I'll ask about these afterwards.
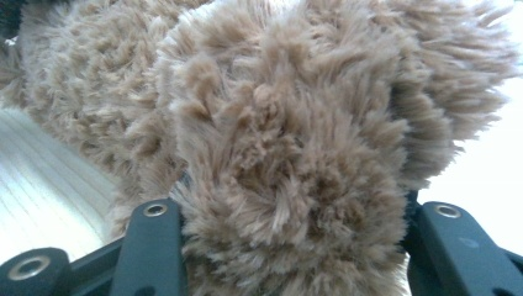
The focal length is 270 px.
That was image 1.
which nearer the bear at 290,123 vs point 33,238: bear at 290,123
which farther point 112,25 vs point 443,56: point 112,25
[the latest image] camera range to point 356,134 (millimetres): 66
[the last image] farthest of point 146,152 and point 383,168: point 146,152
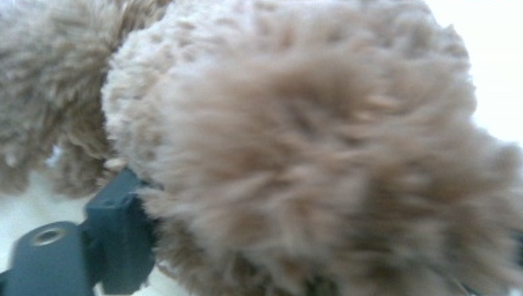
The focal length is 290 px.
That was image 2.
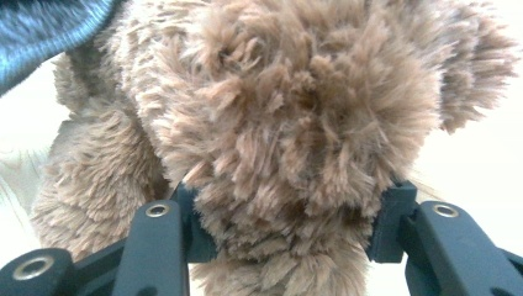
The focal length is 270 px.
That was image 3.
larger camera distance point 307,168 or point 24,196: point 24,196
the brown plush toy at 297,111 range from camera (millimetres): 65
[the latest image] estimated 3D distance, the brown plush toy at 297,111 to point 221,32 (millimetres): 26
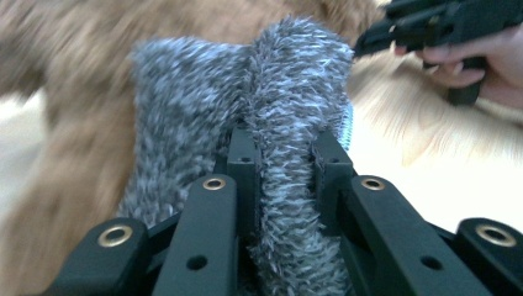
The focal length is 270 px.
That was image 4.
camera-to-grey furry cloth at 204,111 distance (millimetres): 100
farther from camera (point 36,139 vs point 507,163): point 507,163
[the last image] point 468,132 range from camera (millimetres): 251
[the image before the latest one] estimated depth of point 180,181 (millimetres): 76
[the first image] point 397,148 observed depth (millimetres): 67
